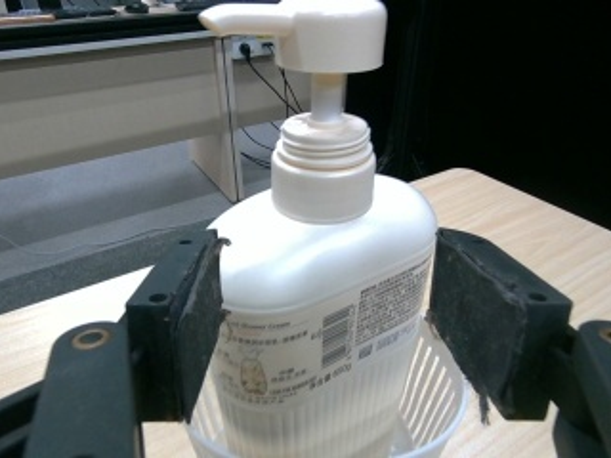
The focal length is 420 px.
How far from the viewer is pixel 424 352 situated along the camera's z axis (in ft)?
0.73

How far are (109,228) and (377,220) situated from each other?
1747mm

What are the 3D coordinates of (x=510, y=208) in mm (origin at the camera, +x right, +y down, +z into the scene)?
(250, -25, 512)

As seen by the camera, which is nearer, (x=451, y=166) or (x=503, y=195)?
(x=503, y=195)

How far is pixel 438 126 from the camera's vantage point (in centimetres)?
137.7

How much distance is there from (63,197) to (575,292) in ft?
6.74

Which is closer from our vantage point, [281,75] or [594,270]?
[594,270]

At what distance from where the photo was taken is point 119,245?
5.168 feet

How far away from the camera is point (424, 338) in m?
0.23

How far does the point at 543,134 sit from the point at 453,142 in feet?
0.92

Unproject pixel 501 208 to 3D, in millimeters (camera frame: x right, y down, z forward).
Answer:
(239, -25, 512)

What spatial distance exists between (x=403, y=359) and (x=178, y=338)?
12.9 cm

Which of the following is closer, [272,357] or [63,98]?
[272,357]

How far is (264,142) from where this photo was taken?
2106mm

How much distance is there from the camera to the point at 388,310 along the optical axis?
15.1 centimetres

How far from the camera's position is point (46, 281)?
139.5 centimetres

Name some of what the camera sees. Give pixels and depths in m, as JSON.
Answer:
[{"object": "basket", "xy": [438, 401], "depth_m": 0.209}, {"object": "bottle", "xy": [323, 287], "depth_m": 0.132}]

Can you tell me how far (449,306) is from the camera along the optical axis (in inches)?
3.82
